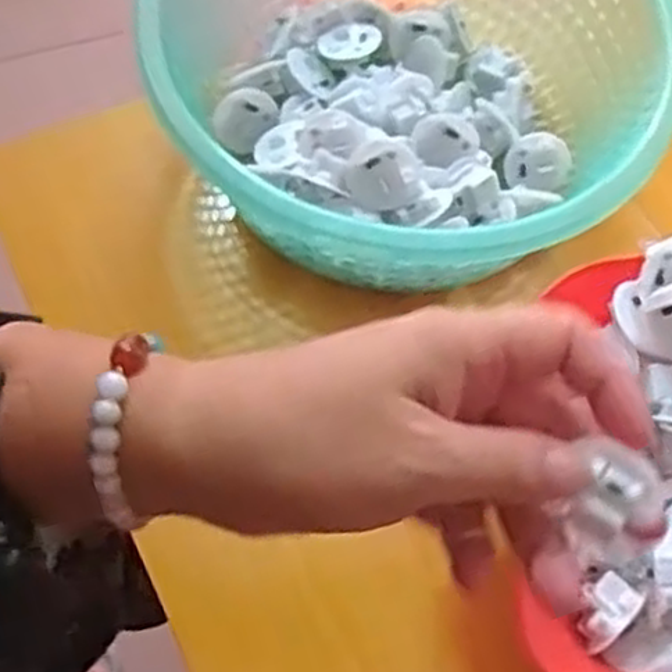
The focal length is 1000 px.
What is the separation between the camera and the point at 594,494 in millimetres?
298

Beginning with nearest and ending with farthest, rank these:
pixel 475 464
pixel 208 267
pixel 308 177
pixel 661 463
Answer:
pixel 475 464 < pixel 661 463 < pixel 308 177 < pixel 208 267

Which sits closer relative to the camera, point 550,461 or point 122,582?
point 550,461

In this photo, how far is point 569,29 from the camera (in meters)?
0.531

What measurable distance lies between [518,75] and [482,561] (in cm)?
30.0

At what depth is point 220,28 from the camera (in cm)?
54.2

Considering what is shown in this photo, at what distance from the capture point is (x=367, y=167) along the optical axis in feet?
1.496

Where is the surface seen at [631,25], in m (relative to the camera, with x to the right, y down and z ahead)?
(0.147, -0.155, 0.503)

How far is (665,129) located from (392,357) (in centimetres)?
20.7

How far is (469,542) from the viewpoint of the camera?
1.028 ft

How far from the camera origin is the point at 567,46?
0.536m

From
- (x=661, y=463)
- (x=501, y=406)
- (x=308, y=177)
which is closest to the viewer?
(x=501, y=406)

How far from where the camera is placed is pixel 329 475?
0.884 ft

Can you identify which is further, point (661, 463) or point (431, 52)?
point (431, 52)

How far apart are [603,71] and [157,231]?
9.63 inches

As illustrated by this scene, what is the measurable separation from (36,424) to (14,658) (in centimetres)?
25.1

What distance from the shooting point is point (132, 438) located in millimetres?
278

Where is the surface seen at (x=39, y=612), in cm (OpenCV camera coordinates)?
(-14.4, 13.5, 48.6)

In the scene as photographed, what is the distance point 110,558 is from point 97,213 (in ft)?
0.584

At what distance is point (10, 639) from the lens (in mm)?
480

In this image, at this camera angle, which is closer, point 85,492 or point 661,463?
point 85,492

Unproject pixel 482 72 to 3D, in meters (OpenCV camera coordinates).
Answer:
(0.077, -0.138, 0.530)

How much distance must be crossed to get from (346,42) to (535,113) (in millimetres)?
107
